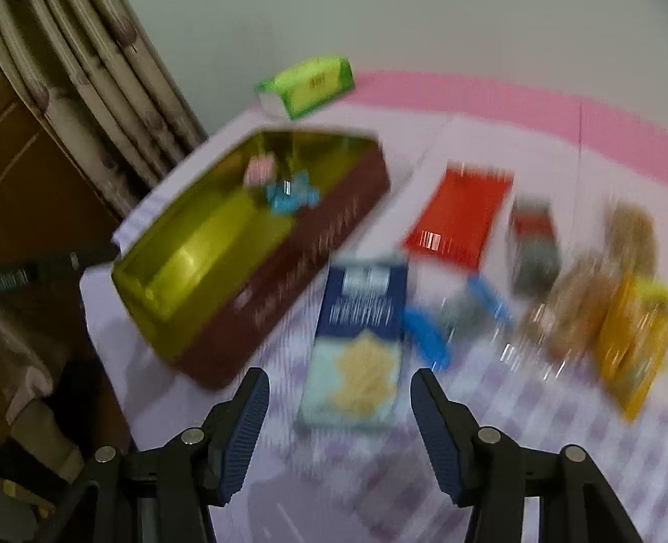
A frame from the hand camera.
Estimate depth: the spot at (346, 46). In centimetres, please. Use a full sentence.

From the lens, the spot at (346, 46) is about 46.9 centimetres away.

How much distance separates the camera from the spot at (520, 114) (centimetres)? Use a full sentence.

Looking through the camera, the spot at (520, 114) is about 29.9 centimetres away.

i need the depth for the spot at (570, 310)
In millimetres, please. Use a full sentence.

The depth of the spot at (570, 310) is 144 millimetres.

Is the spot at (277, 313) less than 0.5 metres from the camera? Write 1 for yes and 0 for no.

1

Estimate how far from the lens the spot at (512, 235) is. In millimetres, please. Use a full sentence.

The spot at (512, 235) is at a depth of 182 millimetres.

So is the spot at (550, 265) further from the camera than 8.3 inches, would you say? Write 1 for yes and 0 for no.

0

